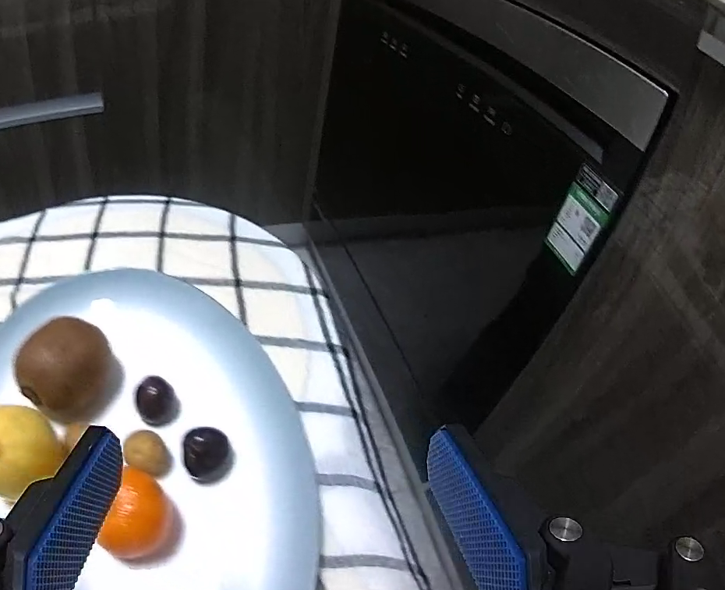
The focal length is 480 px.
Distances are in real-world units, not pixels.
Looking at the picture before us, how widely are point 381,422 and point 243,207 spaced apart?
0.52 meters

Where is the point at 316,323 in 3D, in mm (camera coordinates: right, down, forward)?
(-35, 21, 362)

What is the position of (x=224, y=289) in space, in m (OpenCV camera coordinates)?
(-0.107, -0.005, 0.365)

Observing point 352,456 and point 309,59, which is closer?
point 352,456

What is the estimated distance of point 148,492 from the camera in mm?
204

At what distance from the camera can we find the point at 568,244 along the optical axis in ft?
1.29

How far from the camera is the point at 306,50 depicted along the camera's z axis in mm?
787

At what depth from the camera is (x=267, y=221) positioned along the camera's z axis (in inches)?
40.94

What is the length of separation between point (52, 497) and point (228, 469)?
0.648ft

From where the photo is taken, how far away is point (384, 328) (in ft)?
2.56

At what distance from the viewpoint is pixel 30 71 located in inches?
23.32

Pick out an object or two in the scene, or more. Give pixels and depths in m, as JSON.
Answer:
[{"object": "orange", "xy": [139, 513], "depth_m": 0.195}, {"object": "black built-in appliance", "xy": [462, 131], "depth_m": 0.508}, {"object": "checked cloth", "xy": [361, 513], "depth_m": 0.264}]

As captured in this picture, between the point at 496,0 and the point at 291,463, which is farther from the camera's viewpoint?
the point at 496,0

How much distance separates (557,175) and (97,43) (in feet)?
2.31

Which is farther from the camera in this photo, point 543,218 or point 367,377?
point 367,377

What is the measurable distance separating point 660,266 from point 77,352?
0.40 meters

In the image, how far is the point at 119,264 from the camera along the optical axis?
359 mm

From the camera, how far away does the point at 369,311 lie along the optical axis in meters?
0.83
